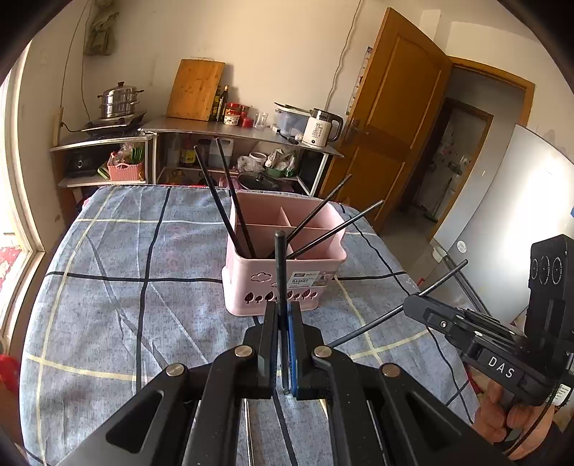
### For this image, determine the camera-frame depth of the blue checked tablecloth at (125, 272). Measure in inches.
11.0 inches

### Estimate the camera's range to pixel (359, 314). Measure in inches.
13.7 inches

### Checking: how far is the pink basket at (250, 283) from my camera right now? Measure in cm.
26.3 centimeters

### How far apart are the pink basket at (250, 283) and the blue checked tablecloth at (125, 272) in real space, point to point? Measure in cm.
21.0 centimeters

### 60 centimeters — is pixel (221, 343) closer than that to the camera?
Yes

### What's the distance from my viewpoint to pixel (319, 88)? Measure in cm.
130.7 centimeters

